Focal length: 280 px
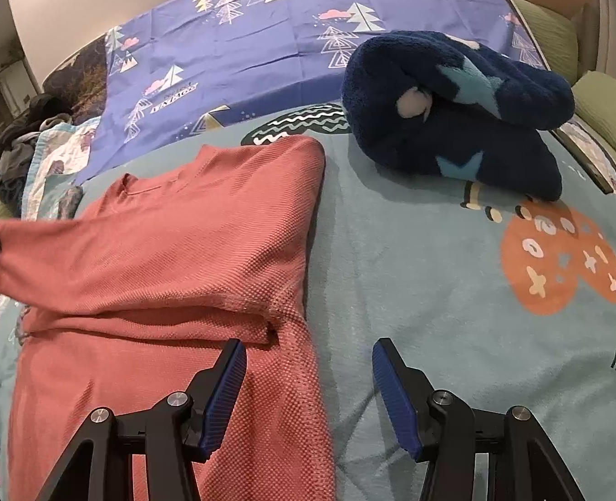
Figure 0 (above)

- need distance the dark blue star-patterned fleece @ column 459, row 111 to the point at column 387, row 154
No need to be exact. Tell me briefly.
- About 7 centimetres apart.
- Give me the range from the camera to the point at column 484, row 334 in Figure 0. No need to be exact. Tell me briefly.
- Looks like 12 centimetres.
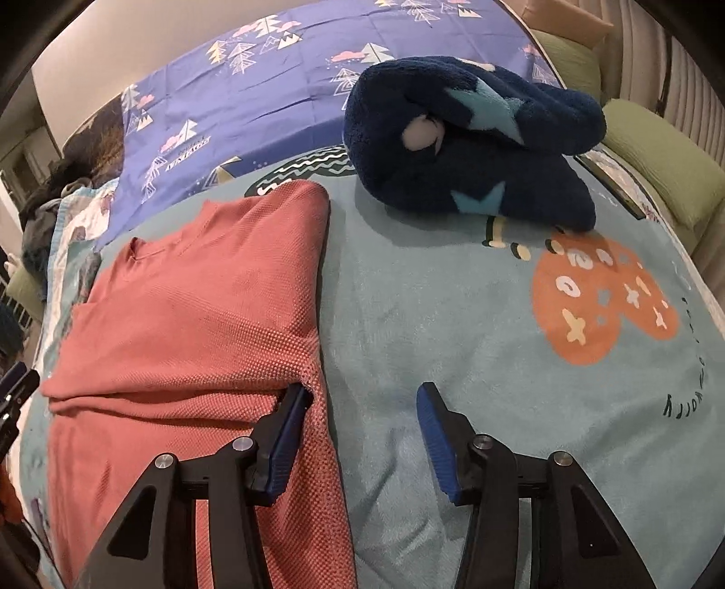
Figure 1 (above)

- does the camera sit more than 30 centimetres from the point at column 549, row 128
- No.
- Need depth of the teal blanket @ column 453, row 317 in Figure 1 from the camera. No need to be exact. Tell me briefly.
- I'd estimate 14 centimetres.
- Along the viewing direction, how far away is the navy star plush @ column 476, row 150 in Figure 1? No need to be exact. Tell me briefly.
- Around 15 centimetres.
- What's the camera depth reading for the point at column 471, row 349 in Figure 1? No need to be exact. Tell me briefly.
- 12 centimetres, roughly.
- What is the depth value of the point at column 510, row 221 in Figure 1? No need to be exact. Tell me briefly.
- 17 centimetres from the camera.
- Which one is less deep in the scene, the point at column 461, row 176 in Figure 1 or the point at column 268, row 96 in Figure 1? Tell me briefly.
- The point at column 461, row 176 in Figure 1 is the nearer one.
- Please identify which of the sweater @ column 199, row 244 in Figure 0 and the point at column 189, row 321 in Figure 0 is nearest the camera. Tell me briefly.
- The point at column 189, row 321 in Figure 0 is closer.
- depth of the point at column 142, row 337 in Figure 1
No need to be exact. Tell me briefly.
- About 15 centimetres.
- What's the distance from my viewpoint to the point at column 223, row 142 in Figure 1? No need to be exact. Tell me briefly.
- 48 centimetres, roughly.
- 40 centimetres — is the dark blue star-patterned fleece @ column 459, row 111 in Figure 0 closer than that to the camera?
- Yes.
